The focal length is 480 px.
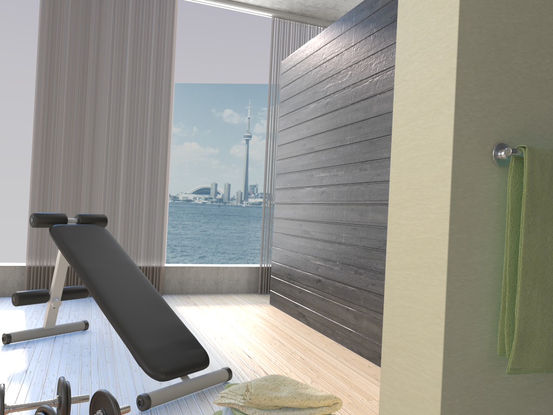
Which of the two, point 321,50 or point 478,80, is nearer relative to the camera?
point 478,80

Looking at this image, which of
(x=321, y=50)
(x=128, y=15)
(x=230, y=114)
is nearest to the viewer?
(x=321, y=50)

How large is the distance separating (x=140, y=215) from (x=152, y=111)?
3.06 feet

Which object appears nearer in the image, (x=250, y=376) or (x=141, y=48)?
(x=250, y=376)

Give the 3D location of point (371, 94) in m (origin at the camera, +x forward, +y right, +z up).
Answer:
(2.81, 0.56, 0.66)

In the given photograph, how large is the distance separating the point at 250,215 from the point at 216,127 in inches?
269

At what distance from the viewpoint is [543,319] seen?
0.89 metres

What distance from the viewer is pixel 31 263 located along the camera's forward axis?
13.0 ft

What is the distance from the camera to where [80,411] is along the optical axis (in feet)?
6.15

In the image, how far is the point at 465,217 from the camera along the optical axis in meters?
0.91

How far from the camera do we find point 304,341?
9.98ft

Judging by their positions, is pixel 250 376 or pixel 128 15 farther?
pixel 128 15

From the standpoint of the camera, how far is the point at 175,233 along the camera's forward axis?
34874 millimetres

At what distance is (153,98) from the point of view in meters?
4.28

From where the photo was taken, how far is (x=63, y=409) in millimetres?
1677

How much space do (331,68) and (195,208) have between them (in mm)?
31984

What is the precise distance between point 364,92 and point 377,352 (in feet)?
4.96

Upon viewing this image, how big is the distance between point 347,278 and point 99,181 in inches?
93.4

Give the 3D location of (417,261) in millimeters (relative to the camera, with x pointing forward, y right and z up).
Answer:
(975, 287, -109)

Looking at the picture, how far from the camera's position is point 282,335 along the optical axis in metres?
3.18

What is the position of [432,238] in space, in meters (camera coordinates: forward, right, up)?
(0.94, 0.30, -0.06)

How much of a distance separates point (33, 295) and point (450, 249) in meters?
2.53

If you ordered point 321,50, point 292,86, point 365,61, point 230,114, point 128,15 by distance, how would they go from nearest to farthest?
1. point 365,61
2. point 321,50
3. point 292,86
4. point 128,15
5. point 230,114
